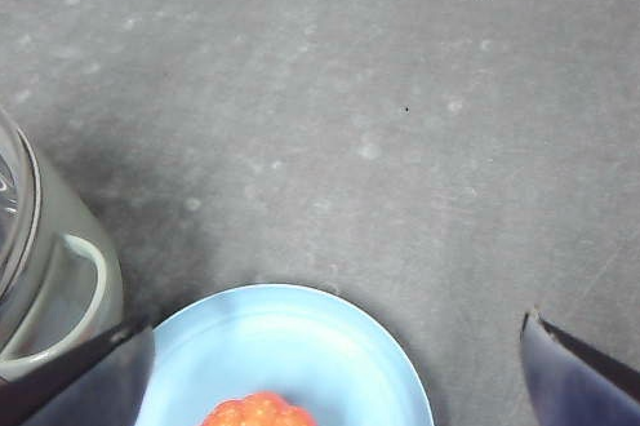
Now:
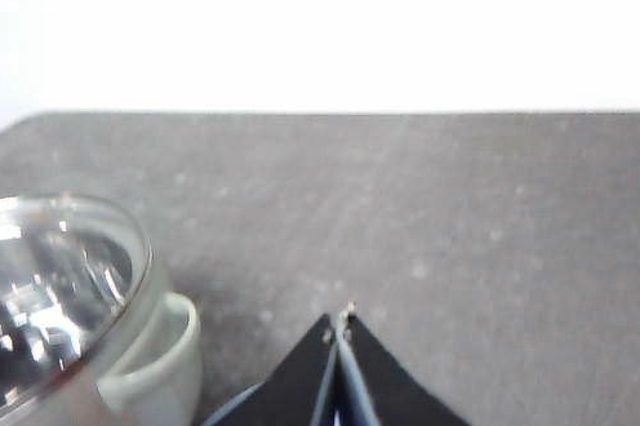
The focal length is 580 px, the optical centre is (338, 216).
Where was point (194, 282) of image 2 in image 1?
[103, 153]
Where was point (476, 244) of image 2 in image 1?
[432, 118]
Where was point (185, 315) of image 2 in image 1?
[91, 261]
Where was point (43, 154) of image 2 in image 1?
out of view
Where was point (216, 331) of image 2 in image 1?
[135, 221]
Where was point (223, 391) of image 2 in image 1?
[151, 298]
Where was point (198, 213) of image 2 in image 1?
[100, 55]
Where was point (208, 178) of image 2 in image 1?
[109, 2]
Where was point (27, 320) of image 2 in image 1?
out of view
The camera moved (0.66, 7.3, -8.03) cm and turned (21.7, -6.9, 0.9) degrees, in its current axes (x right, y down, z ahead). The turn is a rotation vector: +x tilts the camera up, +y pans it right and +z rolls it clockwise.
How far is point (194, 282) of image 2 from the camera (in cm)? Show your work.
Same point in image 1: (103, 153)
Lens distortion: small
With the camera's turn undone = (103, 153) rotated by (-21.7, 6.9, -0.9) degrees = (176, 378)
Shift in y = 378 - 282 = 96 px
Pixels from centre = 378 - 216 = 162 px
Depth = (focal length * move down - pixels from centre * move ahead) / shift = (580 * 7.3 - 162 * (-8.03)) / 96 = (4234 - (-1300.86)) / 96 = 5534.86 / 96 = 57.7 cm
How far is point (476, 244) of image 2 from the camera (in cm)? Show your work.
Same point in image 1: (432, 118)
Lens distortion: small
With the camera's turn undone = (432, 118) rotated by (-21.7, 6.9, -0.9) degrees = (508, 339)
Shift in y = 339 - 244 = 95 px
Pixels from centre = 339 - 216 = 123 px
Depth = (focal length * move down - pixels from centre * move ahead) / shift = (580 * 7.3 - 123 * (-8.03)) / 95 = (4234 - (-987.69)) / 95 = 5221.69 / 95 = 55.0 cm
